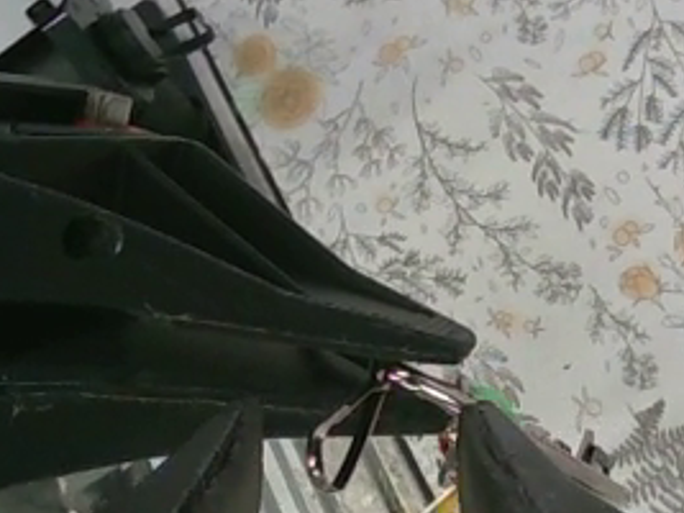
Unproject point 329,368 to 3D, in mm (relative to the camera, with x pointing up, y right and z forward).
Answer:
(-22, -2, 197)

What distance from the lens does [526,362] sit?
1.643 ft

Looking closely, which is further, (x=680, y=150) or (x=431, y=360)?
(x=680, y=150)

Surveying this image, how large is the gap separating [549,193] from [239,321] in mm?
374

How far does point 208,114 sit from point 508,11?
0.187 m

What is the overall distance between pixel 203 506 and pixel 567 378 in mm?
411

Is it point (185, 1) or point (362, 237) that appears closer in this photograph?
point (362, 237)

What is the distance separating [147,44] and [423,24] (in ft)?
0.534

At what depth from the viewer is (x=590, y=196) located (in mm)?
515

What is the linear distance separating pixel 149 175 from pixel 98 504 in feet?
1.291

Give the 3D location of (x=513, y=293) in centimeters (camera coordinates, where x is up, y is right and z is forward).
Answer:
(-1.9, 8.8, 51.4)

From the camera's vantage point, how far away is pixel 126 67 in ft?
1.648

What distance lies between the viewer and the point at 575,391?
48.7 cm

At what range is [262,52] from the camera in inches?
24.38

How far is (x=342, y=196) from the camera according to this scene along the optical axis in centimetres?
56.8

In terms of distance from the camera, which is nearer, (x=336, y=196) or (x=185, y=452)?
(x=185, y=452)

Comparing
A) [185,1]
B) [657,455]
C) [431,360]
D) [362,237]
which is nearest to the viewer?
[431,360]

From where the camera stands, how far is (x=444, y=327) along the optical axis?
196mm

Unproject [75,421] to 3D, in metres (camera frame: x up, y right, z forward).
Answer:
(-0.028, -0.044, 0.167)

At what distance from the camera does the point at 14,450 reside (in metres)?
0.163

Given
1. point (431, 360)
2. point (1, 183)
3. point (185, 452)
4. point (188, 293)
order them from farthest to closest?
point (431, 360)
point (188, 293)
point (1, 183)
point (185, 452)

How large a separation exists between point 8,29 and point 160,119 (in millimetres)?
110

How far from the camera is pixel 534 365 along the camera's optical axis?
499 mm
